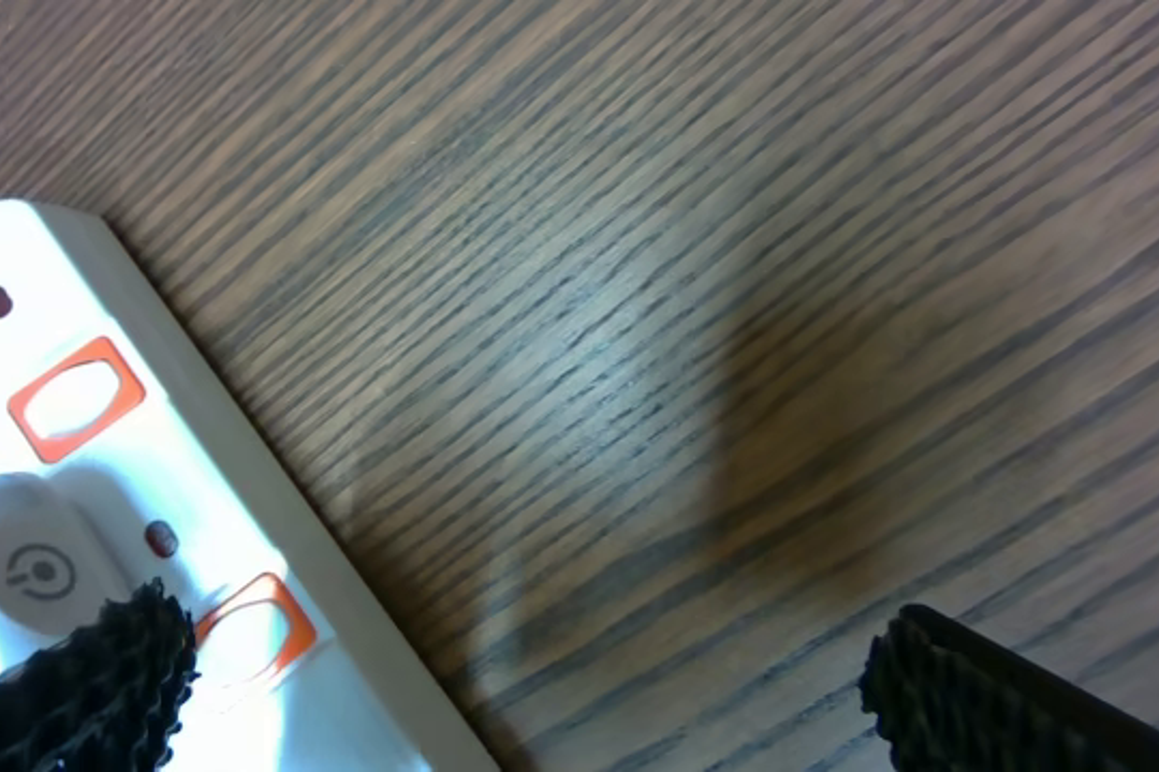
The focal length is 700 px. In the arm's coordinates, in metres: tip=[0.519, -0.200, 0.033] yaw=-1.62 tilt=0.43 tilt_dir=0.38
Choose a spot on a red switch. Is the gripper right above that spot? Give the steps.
Red switch: at (78, 402)
Where the gripper would land: (589, 555)
Error right in the picture ≈ -0.093 m
Error up in the picture ≈ 0.029 m
Picture right, in the arm's axes = (cos(yaw), sin(yaw)) = (cos(-1.62), sin(-1.62)) = (-0.049, -0.999)
Picture up, in the arm's axes = (-sin(yaw), cos(yaw)) = (0.999, -0.049)
Move = error right * picture right + error up * picture up = -0.093 * (-0.049, -0.999) + 0.029 * (0.999, -0.049) = (0.034, 0.091) m
Target = tip + move = (0.519, -0.200) + (0.034, 0.091) = (0.553, -0.109) m
Distance to move = sqrt(0.034^2 + 0.091^2) = 0.097 m
Lined up (within 0.02 m)? 0.097 >= 0.02, so no
